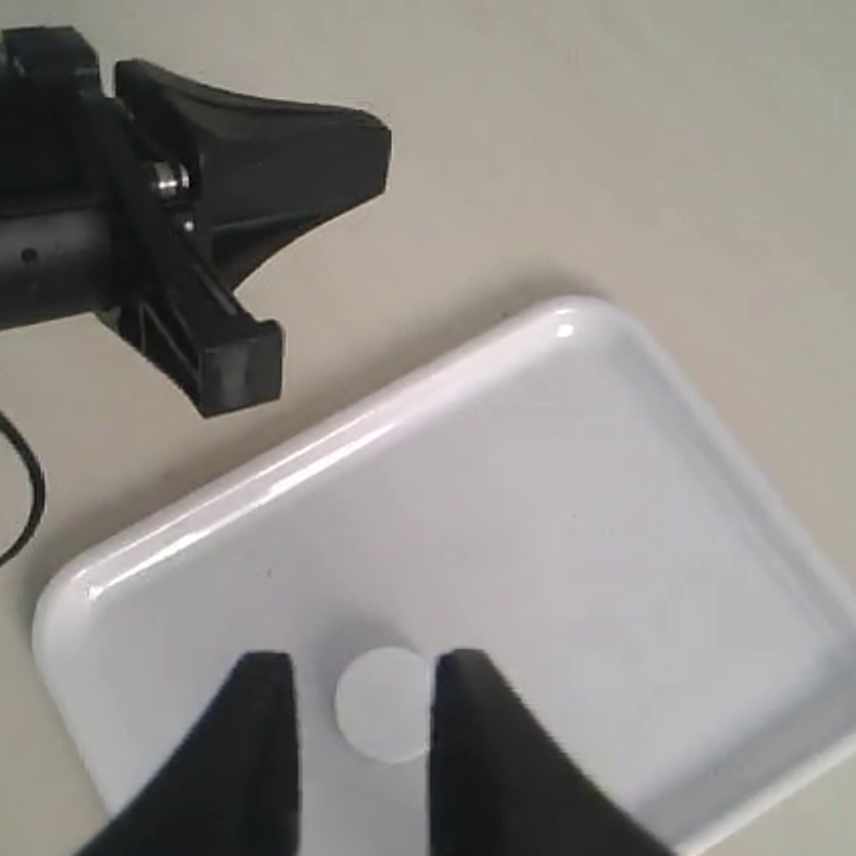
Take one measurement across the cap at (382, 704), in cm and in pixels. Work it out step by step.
Actual size ≈ 3.9 cm
Endpoints: (379, 761), (386, 647)
Size in pixels = √((386 − 379)² + (761 − 647)²) = 114 px
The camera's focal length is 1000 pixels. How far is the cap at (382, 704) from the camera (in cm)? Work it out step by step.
Distance from the camera = focal length × actual size / size in pixels = 1000 × 3.9 / 114 = 34.2 cm
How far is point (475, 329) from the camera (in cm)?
40.3
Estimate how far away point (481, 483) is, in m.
0.382
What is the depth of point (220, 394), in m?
0.214
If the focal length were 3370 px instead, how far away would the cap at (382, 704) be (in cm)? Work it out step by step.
Distance from the camera = focal length × actual size / size in pixels = 3370 × 3.9 / 114 = 115.3 cm
